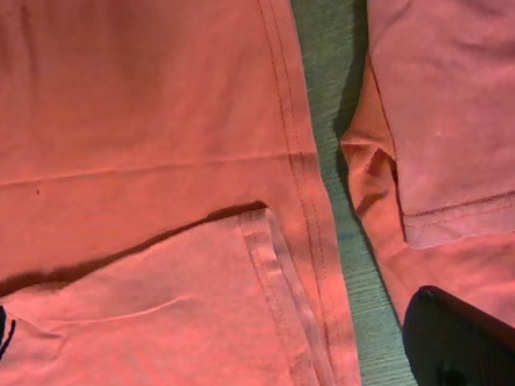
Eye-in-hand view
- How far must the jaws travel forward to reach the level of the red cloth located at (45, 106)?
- about 17.7 centimetres
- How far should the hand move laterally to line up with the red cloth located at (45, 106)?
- left: 9.5 centimetres
